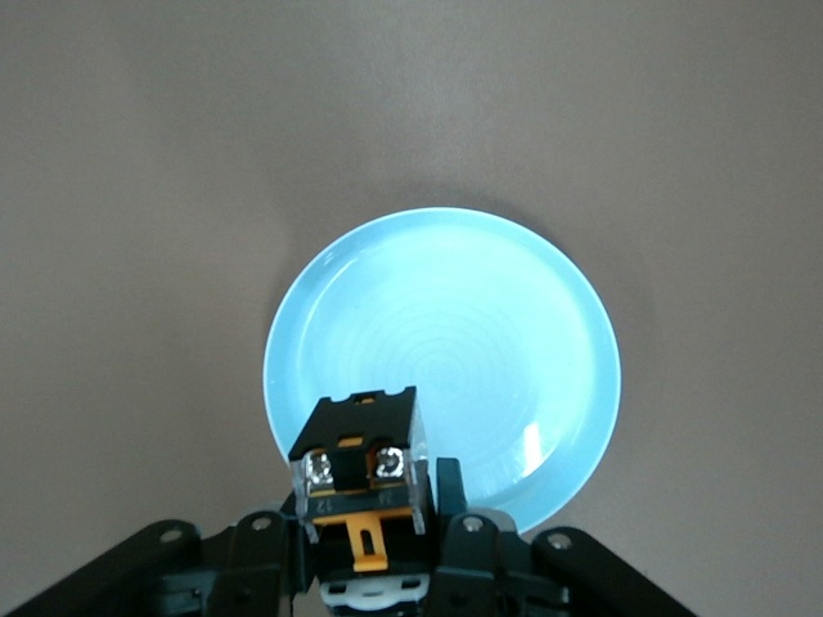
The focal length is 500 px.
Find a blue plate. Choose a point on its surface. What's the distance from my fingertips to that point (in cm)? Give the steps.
Where the fingertips would meet: at (384, 502), depth ≈ 16.4 cm
Blue plate: at (453, 302), depth ≈ 26.8 cm
Ahead = object depth − fingertip depth = 26.8 − 16.4 = 10.4 cm
Right of the fingertips ≈ 3.0 cm
Down from the fingertips ≈ -6.8 cm
Distance = √(ahead² + right² + down²) = √(10.4² + 3.0² + (-6.8)²) = 12.8 cm
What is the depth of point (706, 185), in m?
0.26
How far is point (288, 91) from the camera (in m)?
0.26
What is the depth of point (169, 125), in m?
0.26
